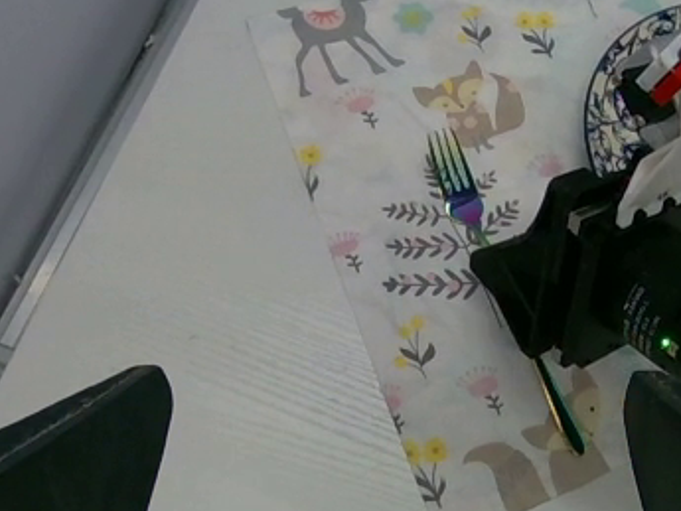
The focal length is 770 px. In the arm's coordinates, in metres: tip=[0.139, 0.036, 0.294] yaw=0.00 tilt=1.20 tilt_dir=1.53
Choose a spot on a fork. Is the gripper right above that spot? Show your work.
Fork: at (462, 200)
Where the gripper would land: (359, 487)
Error right in the picture ~ 0.058 m
Error up in the picture ~ 0.173 m
Picture right, in the arm's axes = (cos(yaw), sin(yaw)) = (cos(0.00), sin(0.00)) = (1.000, 0.000)
Picture up, in the arm's axes = (-sin(yaw), cos(yaw)) = (0.000, 1.000)
Move = error right * picture right + error up * picture up = 0.058 * (1.000, 0.000) + 0.173 * (0.000, 1.000) = (0.058, 0.173) m
Target = tip + move = (0.139, 0.036) + (0.058, 0.173) = (0.197, 0.209) m
Length of the move = sqrt(0.058**2 + 0.173**2) = 0.182 m
Lined up (within 0.02 m)? 0.182 >= 0.02, so no
